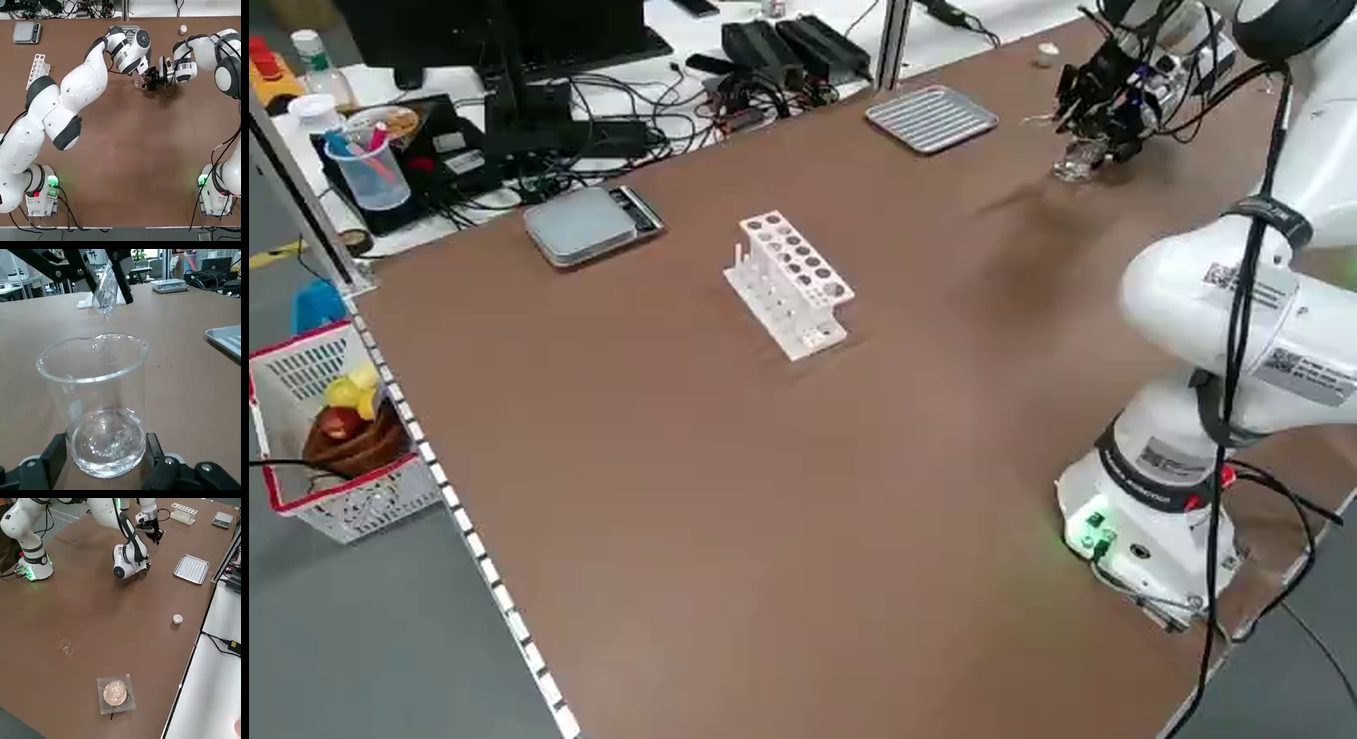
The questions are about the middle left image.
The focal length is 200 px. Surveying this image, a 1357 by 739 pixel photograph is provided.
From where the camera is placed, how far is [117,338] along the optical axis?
0.580 ft

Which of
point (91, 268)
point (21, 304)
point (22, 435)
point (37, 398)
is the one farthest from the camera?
point (21, 304)

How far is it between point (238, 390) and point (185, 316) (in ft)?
1.17

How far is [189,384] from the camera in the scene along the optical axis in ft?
0.85

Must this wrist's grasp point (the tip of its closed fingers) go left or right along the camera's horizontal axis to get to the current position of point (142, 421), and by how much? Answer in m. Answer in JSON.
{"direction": "right", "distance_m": 0.033}

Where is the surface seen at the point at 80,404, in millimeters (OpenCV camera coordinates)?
(-34, 29, 161)

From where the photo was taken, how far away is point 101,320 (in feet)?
1.96

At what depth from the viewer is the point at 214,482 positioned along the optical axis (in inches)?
3.42

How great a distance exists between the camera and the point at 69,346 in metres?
0.16

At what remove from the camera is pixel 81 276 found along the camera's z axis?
0.23 m

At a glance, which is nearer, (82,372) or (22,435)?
(82,372)

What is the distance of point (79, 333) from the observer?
507 millimetres

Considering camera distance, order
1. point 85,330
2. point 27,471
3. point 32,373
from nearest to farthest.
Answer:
point 27,471, point 32,373, point 85,330

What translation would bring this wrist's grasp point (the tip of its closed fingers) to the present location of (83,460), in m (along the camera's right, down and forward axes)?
(-0.022, 0.024, 0.014)

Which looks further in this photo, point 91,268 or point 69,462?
point 91,268

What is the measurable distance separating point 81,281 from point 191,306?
50.7cm

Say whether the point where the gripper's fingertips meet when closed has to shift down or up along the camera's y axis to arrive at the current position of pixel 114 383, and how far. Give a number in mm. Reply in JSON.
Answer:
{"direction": "up", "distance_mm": 42}

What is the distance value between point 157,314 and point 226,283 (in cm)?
47.5

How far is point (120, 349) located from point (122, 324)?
38.4 centimetres

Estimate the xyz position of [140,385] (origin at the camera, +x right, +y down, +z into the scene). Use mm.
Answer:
(27, 21, 257)

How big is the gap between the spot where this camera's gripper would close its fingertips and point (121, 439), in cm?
3.2

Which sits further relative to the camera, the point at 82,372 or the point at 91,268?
the point at 91,268

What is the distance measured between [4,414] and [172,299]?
2.321ft

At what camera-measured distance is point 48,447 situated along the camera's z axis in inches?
4.82

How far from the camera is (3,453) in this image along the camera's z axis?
0.19 m

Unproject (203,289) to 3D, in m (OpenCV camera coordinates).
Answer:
(0.380, -0.366, 0.893)

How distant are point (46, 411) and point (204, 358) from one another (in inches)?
10.05
